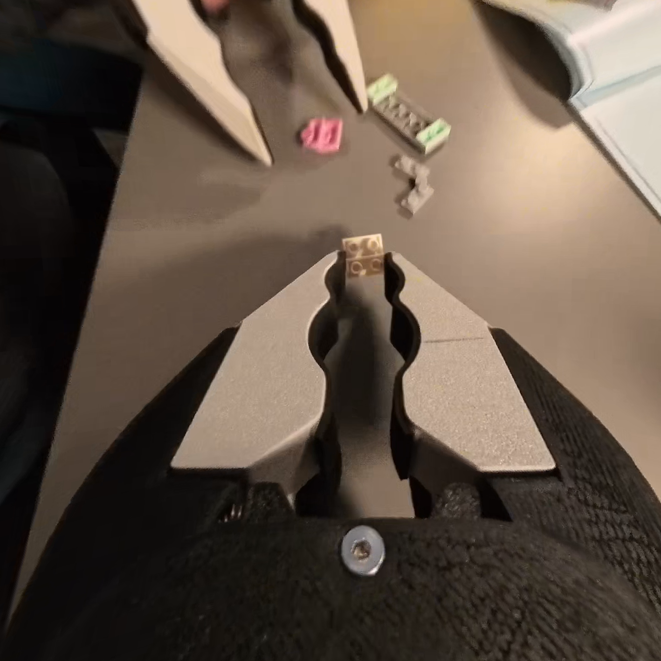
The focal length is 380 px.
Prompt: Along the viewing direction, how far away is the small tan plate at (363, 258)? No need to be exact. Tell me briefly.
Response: Its depth is about 5 inches.

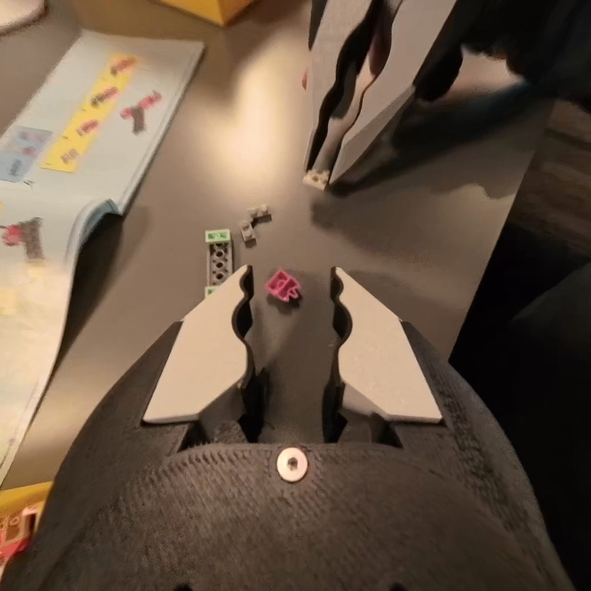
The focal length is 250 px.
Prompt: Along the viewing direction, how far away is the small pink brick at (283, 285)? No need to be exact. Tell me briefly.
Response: Its depth is about 6 inches.

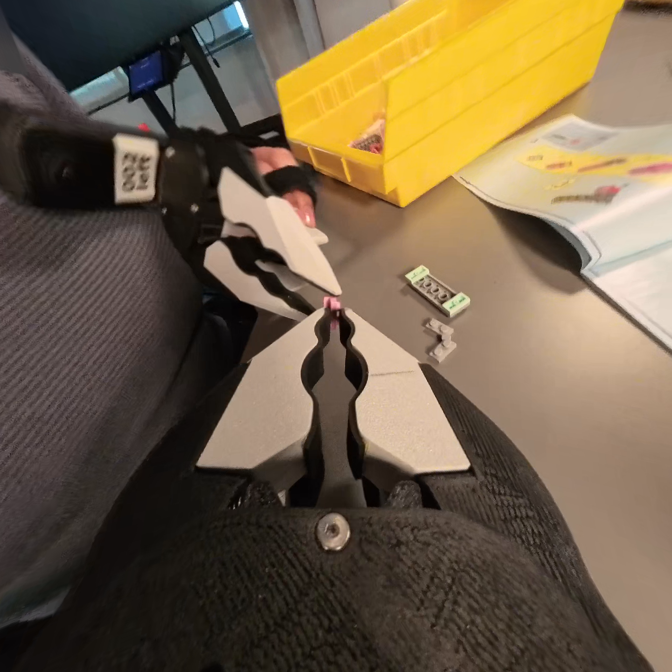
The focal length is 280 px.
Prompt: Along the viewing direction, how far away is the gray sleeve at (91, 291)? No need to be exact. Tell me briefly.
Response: Its depth is about 7 inches.

